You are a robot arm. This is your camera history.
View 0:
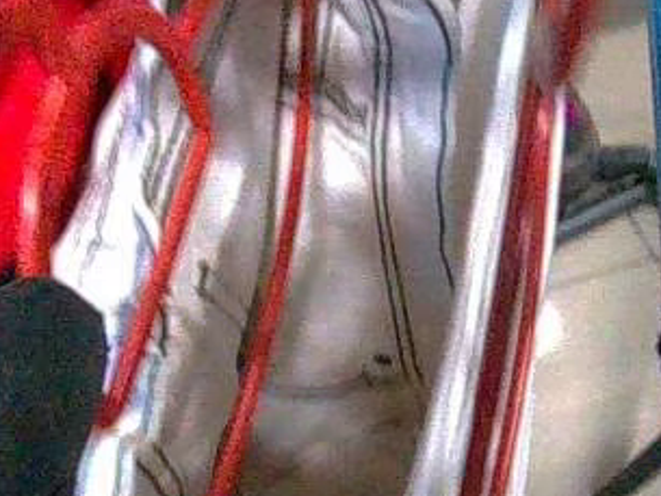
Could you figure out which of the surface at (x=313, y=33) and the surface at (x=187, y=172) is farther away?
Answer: the surface at (x=313, y=33)
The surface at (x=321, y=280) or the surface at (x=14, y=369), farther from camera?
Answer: the surface at (x=321, y=280)
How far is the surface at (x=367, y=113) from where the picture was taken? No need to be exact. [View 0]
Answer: 25cm
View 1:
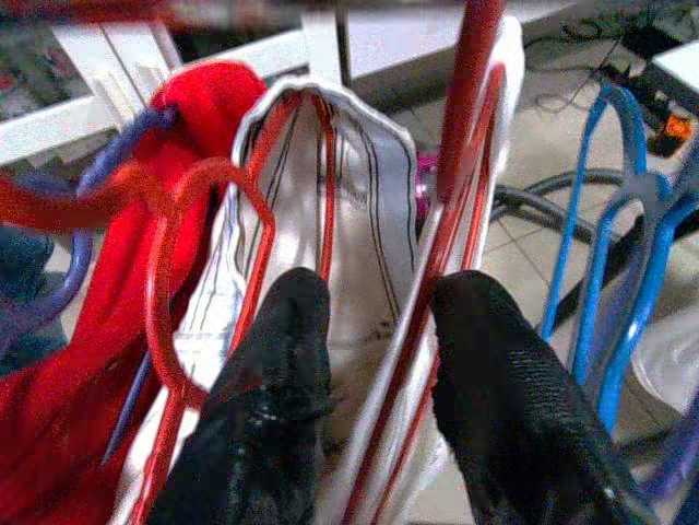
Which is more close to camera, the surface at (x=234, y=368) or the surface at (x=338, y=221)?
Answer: the surface at (x=234, y=368)
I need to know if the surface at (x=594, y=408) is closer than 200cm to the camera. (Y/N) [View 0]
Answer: Y
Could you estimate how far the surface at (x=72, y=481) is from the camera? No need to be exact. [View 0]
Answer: 9cm
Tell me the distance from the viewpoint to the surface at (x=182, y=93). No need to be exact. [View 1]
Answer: 21cm
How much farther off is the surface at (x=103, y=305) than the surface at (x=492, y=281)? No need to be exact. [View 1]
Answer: 9cm
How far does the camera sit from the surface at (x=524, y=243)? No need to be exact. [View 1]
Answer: 94cm
